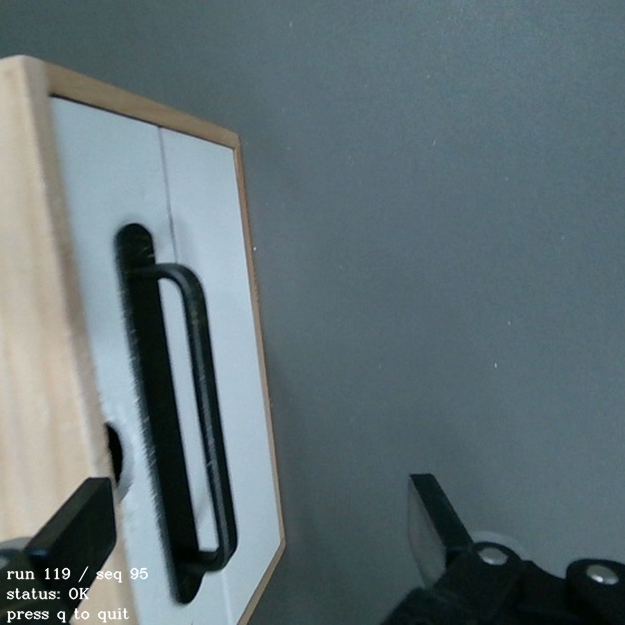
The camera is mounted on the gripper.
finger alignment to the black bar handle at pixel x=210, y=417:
3 cm left / 0 cm up
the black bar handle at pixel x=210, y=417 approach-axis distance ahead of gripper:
9 cm
